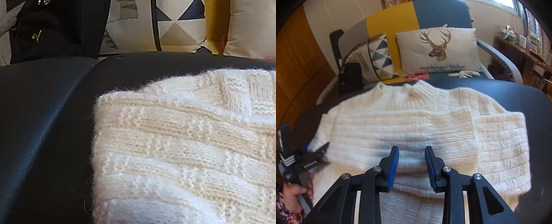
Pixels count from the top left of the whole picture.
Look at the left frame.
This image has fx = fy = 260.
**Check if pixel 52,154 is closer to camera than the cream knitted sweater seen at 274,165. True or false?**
false

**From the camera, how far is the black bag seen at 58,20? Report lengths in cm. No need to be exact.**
Roughly 55 cm from the viewpoint.

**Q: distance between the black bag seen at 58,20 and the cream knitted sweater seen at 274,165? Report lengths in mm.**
About 557 mm.

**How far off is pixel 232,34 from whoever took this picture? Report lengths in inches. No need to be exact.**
Its depth is about 24 in.

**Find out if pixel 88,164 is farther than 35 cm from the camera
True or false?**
false

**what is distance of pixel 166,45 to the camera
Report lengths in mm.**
Close to 629 mm.

